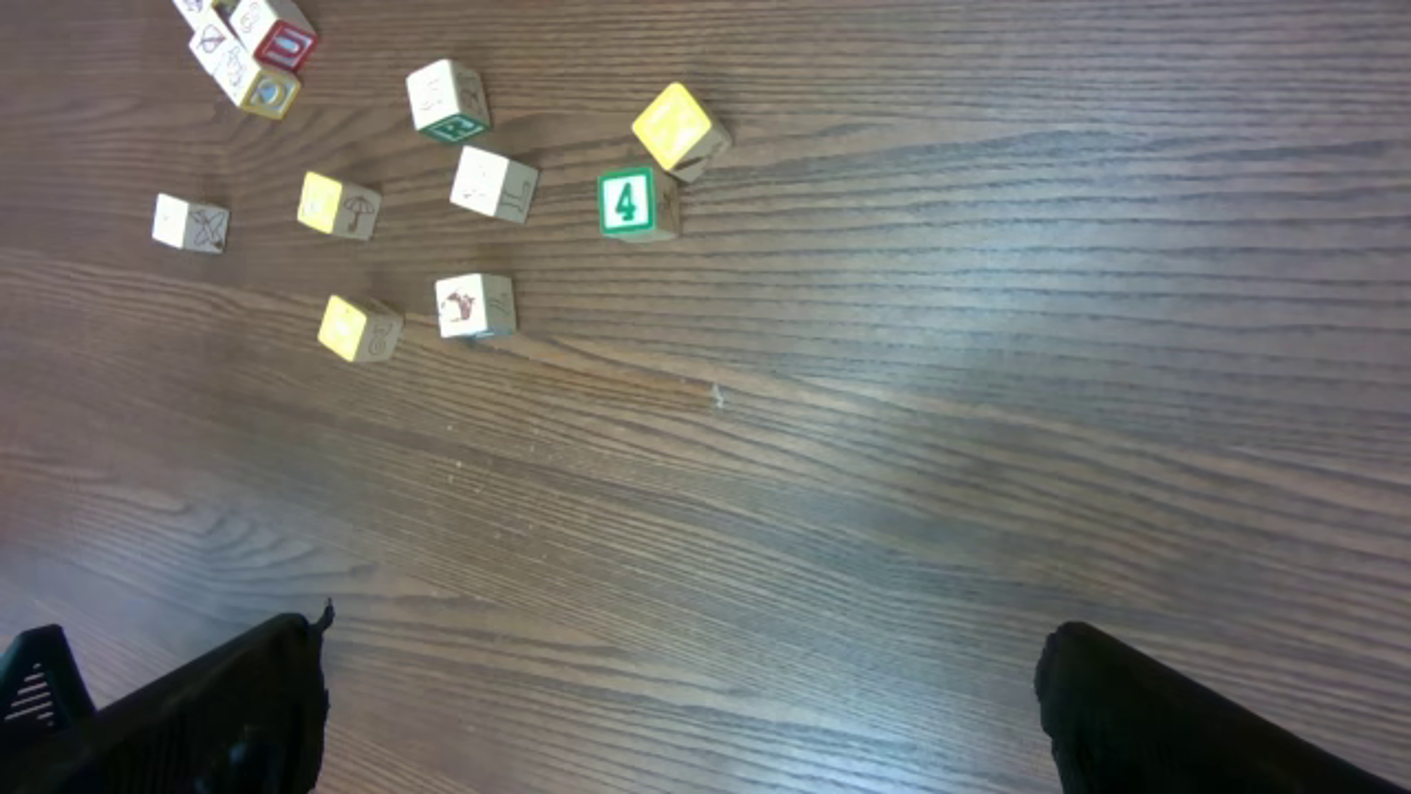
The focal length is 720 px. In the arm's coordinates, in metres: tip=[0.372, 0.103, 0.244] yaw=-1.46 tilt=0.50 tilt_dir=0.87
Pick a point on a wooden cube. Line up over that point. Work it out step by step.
Wooden cube: pixel (684, 133)
Where the gripper would land: (893, 434)
Error right in the image ≈ -0.093 m
Error up in the image ≈ 0.136 m
Image right, in the arm's axes = (cos(yaw), sin(yaw)) = (cos(-1.46), sin(-1.46)) = (0.111, -0.994)
Image up, in the arm's axes = (-sin(yaw), cos(yaw)) = (0.994, 0.111)
Move = error right × image right + error up × image up = -0.093 × (0.111, -0.994) + 0.136 × (0.994, 0.111) = (0.125, 0.108) m
Target = tip + move = (0.372, 0.103) + (0.125, 0.108) = (0.497, 0.211) m
Length of the move = √(0.125² + 0.108²) = 0.165 m
Lined up before moving (within 0.02 m)? 0.165 ≥ 0.02, so no
